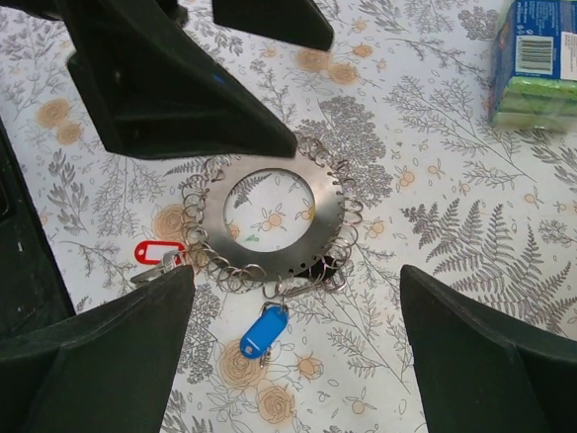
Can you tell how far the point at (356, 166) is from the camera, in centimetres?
37.5 cm
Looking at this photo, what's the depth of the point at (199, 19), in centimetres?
48.4 cm
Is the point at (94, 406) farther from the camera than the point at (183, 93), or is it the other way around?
The point at (183, 93)
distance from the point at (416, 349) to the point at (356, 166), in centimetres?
26.7 cm
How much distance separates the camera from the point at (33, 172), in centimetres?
42.0 cm
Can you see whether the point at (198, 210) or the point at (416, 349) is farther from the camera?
The point at (198, 210)
